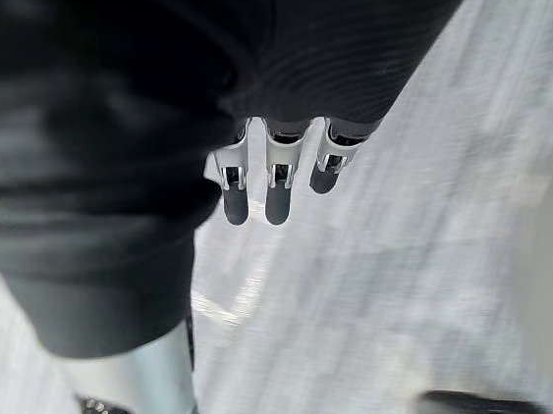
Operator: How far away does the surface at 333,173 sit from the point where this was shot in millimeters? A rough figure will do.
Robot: Maybe 166 mm.
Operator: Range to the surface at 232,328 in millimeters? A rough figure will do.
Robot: I'd say 637 mm.
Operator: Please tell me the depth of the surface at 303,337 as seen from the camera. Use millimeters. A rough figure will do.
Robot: Around 572 mm.
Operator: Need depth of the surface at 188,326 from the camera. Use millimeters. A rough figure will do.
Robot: The depth is 71 mm.
